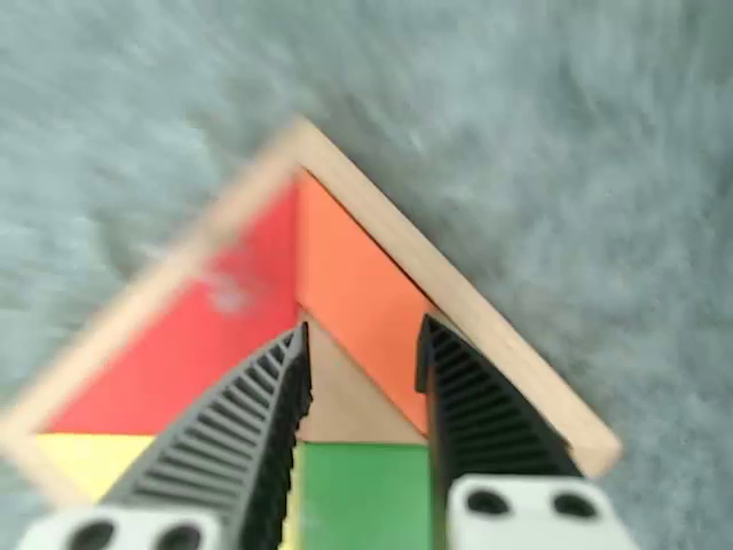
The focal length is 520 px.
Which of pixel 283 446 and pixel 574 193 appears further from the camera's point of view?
pixel 574 193

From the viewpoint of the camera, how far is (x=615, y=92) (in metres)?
0.148

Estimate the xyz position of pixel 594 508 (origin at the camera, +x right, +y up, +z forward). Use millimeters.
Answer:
(32, -33, 73)

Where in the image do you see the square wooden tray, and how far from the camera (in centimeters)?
(481, 311), 13.7 centimeters

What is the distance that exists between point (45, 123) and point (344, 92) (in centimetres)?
8.6

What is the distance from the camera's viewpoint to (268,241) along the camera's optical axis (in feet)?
0.456

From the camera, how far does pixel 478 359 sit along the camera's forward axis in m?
0.111

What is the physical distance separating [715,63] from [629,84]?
0.085 ft

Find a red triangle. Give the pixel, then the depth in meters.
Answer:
[195, 343], 0.138 meters

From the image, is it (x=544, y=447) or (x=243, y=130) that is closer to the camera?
(x=544, y=447)

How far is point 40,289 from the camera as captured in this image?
0.484 ft

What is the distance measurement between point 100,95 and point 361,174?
0.079m

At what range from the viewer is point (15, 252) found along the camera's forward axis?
14.8 cm

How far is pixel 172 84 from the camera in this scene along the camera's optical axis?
14.8 cm

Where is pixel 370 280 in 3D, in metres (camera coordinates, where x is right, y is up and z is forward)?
(0.001, -0.001, 0.138)

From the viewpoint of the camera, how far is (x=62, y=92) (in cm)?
14.9

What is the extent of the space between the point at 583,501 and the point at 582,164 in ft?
0.334

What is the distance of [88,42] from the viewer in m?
0.149
